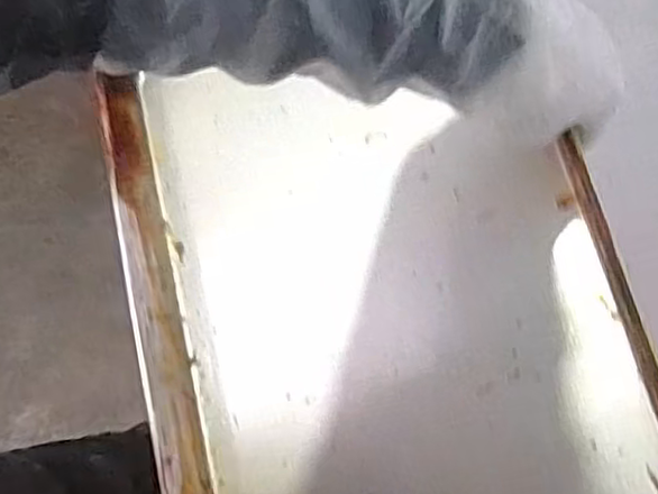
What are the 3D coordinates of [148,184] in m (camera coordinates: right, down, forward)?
(-0.172, -0.059, 0.733)

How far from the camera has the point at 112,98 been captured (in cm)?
74.1

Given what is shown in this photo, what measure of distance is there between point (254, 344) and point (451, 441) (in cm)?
20.2

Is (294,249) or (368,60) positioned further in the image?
(294,249)

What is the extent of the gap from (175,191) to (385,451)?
32.3 centimetres

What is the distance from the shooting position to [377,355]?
59.0 cm

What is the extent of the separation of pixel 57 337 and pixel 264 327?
1.089 meters

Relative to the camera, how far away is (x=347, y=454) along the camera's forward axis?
581mm

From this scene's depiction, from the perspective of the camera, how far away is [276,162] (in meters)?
0.670

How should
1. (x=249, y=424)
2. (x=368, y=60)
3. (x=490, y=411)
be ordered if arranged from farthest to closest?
(x=249, y=424)
(x=490, y=411)
(x=368, y=60)

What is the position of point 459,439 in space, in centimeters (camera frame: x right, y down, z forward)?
(9.8, 14.4, 53.6)

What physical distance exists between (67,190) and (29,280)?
0.211m

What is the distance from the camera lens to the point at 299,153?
25.81 inches

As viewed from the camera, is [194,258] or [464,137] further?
[194,258]

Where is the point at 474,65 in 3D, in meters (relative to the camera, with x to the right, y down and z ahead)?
(0.081, -0.100, 0.407)

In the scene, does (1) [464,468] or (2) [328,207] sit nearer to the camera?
(1) [464,468]

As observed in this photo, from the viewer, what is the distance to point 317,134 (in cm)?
64.4

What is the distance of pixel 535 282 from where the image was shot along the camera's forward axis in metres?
0.522

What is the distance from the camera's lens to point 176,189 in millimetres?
720

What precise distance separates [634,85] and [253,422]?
0.685 metres

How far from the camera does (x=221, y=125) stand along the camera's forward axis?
0.704 metres

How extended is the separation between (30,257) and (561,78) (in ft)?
4.816

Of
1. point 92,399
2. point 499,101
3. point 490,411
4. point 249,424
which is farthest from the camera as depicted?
point 92,399
